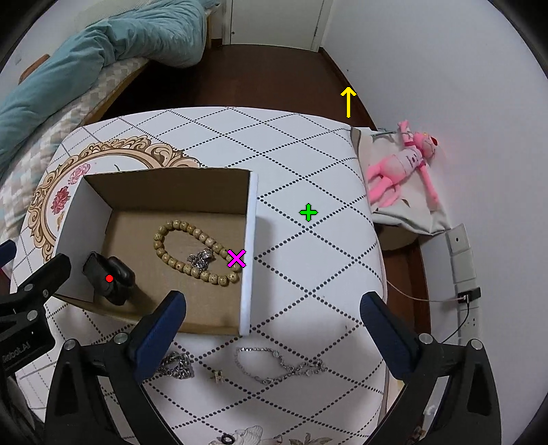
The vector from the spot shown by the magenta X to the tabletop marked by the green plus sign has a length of 93 millimeters.
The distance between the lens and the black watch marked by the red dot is 124 millimeters.
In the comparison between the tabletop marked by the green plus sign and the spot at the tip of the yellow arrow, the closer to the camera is the tabletop marked by the green plus sign.
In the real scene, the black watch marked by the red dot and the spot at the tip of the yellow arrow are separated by 1535 millimeters, point to point.
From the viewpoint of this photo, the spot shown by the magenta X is 194 millimeters away.
